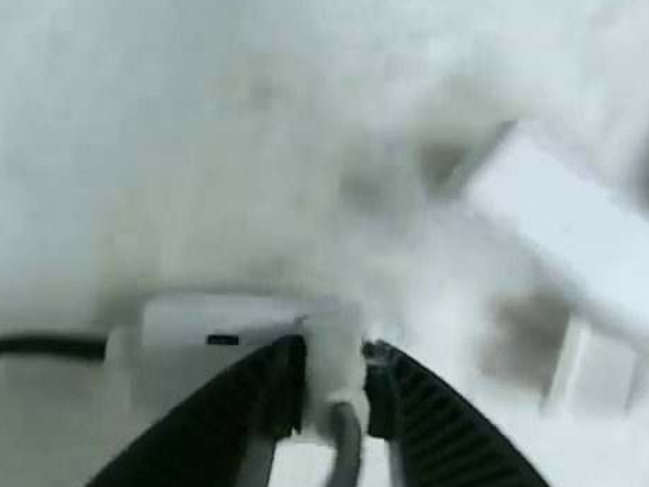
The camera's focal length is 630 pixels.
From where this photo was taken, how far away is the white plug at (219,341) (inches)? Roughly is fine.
6 inches, roughly.

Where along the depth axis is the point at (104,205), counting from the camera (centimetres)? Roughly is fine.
Maybe 15 centimetres.

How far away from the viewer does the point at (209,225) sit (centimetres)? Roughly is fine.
Looks like 15 centimetres.

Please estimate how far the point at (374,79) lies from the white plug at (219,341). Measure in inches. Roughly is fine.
3 inches

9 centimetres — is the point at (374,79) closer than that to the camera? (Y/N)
N.

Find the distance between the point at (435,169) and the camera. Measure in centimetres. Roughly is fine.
15 centimetres, roughly.

